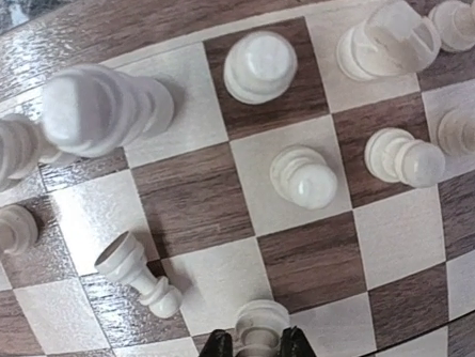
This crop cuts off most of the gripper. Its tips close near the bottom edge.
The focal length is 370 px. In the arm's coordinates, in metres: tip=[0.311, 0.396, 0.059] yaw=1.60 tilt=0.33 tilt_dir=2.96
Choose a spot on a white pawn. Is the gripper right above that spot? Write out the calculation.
White pawn: at (123, 260)
Going straight down, the gripper lands at: (252, 317)
Error right in the picture ≈ -0.036 m
Error up in the picture ≈ 0.024 m
Picture right, in the arm's axes = (cos(yaw), sin(yaw)) = (cos(1.60), sin(1.60)) = (-0.029, 1.000)
Picture up, in the arm's axes = (-sin(yaw), cos(yaw)) = (-1.000, -0.029)
Move = error right × picture right + error up × picture up = -0.036 × (-0.029, 1.000) + 0.024 × (-1.000, -0.029) = (-0.023, -0.037) m
Target = tip + move = (0.311, 0.396) + (-0.023, -0.037) = (0.288, 0.359) m
Distance to move = √((-0.023)² + (-0.037)²) = 0.044 m
Lined up (within 0.02 m)? 0.044 ≥ 0.02, so no
